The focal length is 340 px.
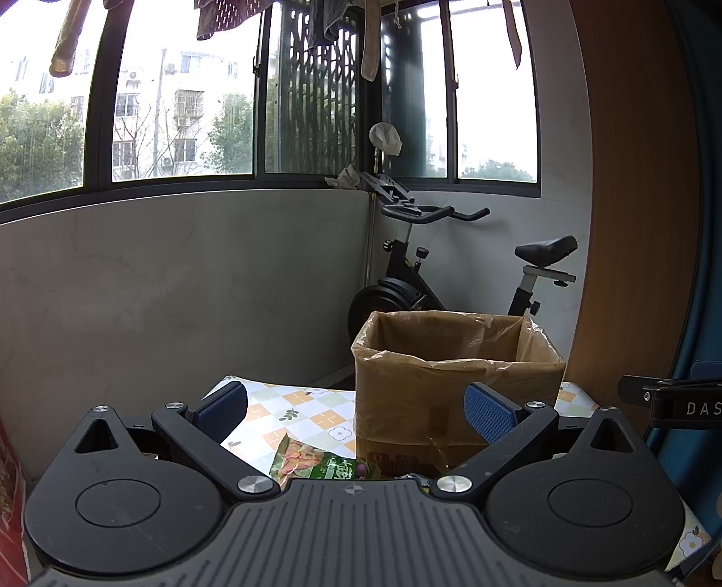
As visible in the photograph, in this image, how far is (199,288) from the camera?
1.15 metres

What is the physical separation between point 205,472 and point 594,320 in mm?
884

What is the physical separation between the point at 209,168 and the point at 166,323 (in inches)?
25.58

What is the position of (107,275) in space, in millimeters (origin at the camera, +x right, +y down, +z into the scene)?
(-798, -97, 873)

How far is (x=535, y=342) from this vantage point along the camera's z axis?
0.48m

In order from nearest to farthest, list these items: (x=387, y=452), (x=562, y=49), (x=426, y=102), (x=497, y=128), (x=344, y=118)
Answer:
(x=387, y=452) → (x=562, y=49) → (x=497, y=128) → (x=426, y=102) → (x=344, y=118)

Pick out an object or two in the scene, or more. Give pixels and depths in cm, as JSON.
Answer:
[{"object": "green snack bag", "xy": [316, 465], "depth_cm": 39.3}, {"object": "box", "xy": [456, 389], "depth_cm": 38.5}]

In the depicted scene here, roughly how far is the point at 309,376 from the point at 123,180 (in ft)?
4.09

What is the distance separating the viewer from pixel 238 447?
0.53 m

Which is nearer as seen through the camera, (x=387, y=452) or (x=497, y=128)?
(x=387, y=452)

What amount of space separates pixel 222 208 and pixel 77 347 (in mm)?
727

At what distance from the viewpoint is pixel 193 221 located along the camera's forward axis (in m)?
1.08

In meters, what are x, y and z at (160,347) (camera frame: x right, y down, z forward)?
(-0.698, 0.148, 1.061)

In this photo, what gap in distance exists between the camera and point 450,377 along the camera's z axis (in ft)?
1.25

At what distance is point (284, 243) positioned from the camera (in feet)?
4.62

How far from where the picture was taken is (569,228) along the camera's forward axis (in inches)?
45.65

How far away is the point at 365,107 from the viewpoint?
5.769 ft

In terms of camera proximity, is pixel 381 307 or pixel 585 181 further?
pixel 381 307
